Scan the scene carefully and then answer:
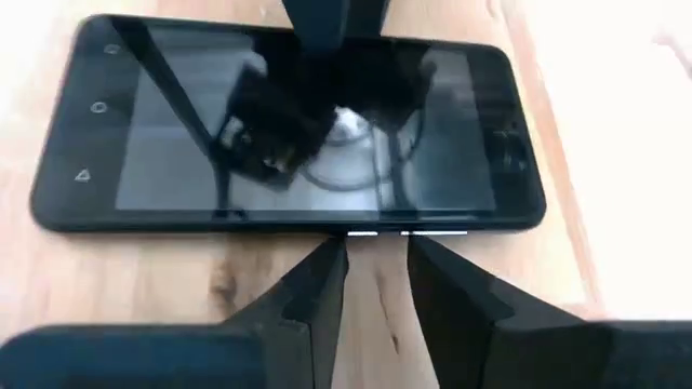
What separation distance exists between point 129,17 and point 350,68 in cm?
7.8

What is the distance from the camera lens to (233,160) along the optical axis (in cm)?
10.7

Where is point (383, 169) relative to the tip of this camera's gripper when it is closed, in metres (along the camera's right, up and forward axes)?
(0.002, 0.027, 0.000)

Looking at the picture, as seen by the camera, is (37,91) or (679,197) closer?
(37,91)

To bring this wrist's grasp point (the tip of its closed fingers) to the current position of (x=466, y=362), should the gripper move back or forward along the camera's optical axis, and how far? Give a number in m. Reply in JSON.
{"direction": "back", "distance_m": 0.042}

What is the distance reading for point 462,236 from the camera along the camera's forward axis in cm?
12.4

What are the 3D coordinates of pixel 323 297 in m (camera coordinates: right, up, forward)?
(-0.004, -0.020, 0.068)

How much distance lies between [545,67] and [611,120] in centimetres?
4.1

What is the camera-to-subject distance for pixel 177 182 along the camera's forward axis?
0.10 meters

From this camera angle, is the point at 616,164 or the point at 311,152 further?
the point at 616,164

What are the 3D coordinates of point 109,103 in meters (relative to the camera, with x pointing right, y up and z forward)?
(-0.073, 0.029, 0.108)

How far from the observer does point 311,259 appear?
8.4cm

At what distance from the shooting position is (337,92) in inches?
4.62

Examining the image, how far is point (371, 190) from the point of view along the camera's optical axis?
0.11 meters

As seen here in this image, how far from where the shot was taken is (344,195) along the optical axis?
0.343ft

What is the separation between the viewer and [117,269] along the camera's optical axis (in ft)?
0.33

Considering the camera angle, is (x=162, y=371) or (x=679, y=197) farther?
(x=679, y=197)

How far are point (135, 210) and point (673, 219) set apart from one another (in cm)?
21.2

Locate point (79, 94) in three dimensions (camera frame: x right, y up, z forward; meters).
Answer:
(-0.082, 0.031, 0.107)

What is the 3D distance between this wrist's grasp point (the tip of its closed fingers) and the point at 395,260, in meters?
0.01

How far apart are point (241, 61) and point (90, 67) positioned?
0.05 metres

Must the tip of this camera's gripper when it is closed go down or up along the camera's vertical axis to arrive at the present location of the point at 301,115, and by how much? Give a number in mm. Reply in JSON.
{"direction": "up", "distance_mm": 45}

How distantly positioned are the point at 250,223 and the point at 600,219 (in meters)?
0.14

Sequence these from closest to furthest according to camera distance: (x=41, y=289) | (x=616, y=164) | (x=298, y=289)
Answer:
1. (x=298, y=289)
2. (x=41, y=289)
3. (x=616, y=164)

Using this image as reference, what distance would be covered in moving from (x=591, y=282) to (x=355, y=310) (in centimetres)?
9.4

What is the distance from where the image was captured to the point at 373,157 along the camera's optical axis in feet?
0.36

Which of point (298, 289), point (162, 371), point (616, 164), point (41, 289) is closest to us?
point (162, 371)
